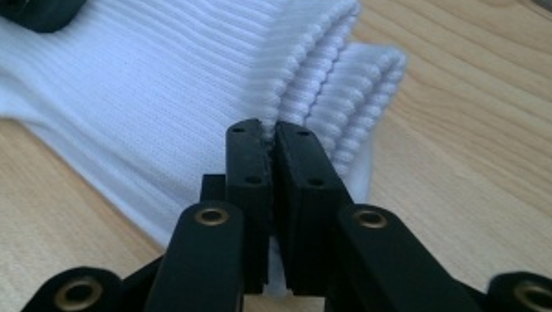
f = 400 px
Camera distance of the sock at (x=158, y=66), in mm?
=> The camera is 120 mm from the sock at (x=158, y=66).
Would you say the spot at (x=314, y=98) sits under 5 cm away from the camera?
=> No.
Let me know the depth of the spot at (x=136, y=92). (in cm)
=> The spot at (x=136, y=92) sits about 11.3 cm away.
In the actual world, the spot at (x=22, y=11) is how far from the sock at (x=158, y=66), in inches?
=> Estimated: 1.9 in.
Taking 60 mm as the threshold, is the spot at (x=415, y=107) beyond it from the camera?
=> Yes.
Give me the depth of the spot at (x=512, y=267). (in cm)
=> Estimated at 12.3 cm.
